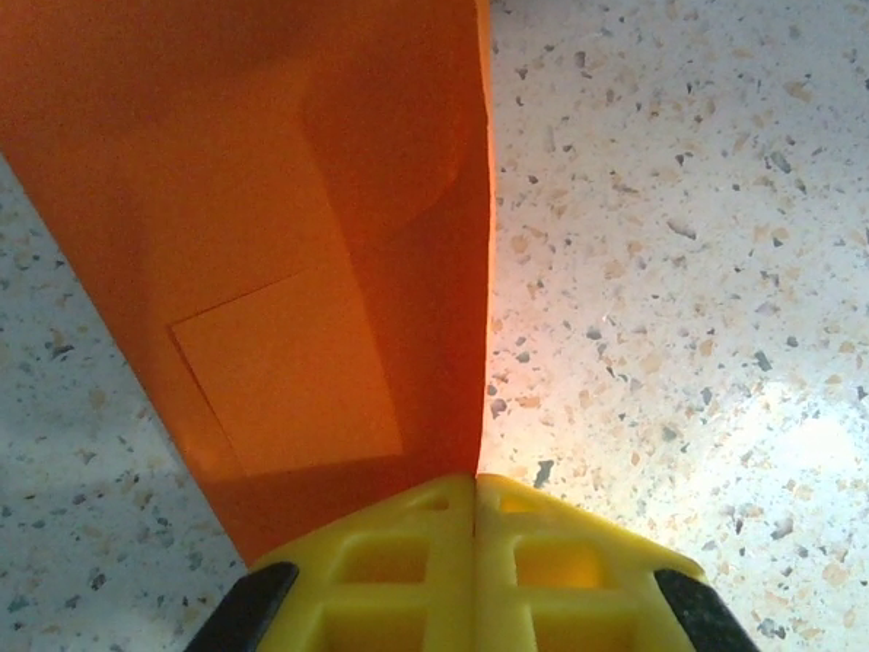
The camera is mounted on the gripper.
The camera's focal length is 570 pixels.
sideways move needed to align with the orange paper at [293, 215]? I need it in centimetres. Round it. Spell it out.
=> Three centimetres left
